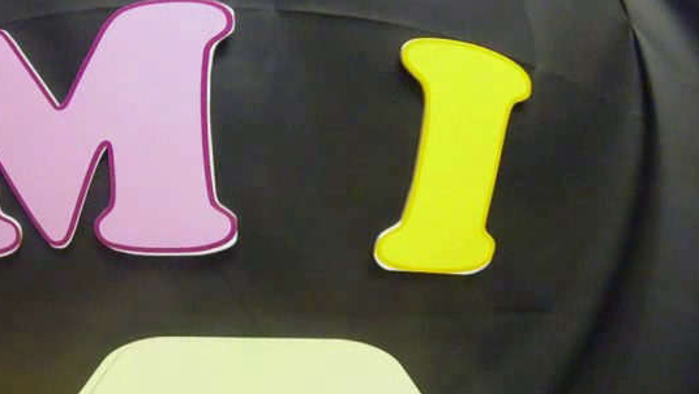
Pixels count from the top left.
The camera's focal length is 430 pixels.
Relative to the camera, the spot at [123, 110] sits at a depth of 0.350 m.
Given the spot at [483, 192] and the spot at [69, 214], the farther one from the lens is the spot at [483, 192].
The distance between the lens and the spot at [111, 248] is 0.379 m.
The spot at [483, 192] and the spot at [52, 31] are 0.485 m apart.
The camera is separated from the spot at [382, 21] by 0.398 m.
The estimated distance from the spot at [123, 110] to the spot at [69, 214] is 0.136 m.
